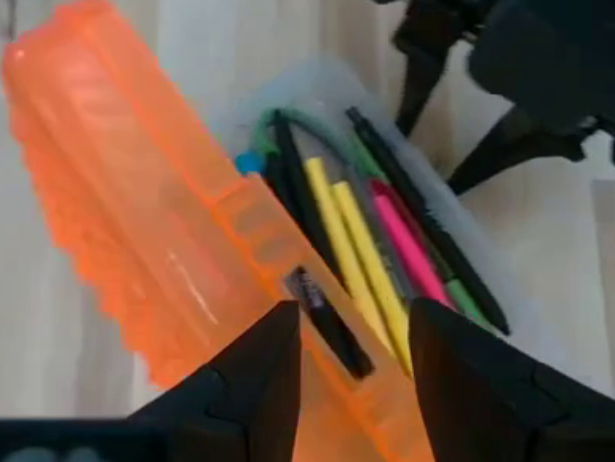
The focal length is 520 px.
### I need to know which is nearer the camera, the spot at (500,445) or the spot at (497,192). Answer in JSON.
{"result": "spot at (500,445)"}

### Depth of the spot at (219,381) from the viewer in mm? Answer in JSON.
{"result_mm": 69}

### What depth does the camera see the spot at (353,191) at in mm? Answer in JSON.
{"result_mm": 260}

### Of the spot at (425,250) and the spot at (457,122), which has the smaller depth? Answer in JSON.
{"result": "spot at (425,250)"}

### Give me the depth of the spot at (563,218). Answer in mm. Answer in JSON.
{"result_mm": 306}

### Straight-line distance, the spot at (500,445) to the spot at (457,122) in mm? Answer in JSON.
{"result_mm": 270}

### Give me the direct distance from the spot at (425,250) to the spot at (219,381). Answer in mm. Answer in JSON.
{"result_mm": 200}

